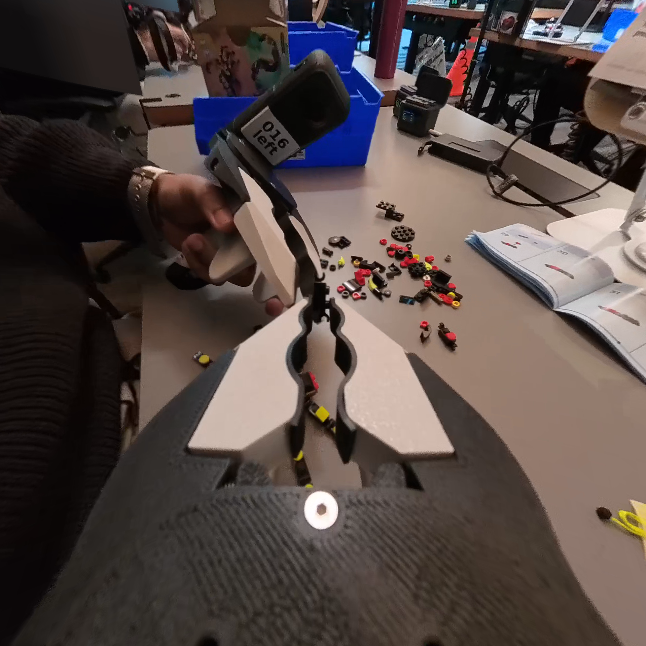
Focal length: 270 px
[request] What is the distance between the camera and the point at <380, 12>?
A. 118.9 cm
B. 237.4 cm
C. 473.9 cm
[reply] A
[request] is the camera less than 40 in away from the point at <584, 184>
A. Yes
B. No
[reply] A
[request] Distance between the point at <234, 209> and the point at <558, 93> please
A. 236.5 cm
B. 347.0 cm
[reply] A
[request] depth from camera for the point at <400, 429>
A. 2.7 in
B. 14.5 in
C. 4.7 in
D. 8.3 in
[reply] A
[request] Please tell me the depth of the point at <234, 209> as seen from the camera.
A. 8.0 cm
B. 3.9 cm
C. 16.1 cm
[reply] C
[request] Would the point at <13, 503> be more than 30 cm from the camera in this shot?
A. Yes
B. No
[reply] B
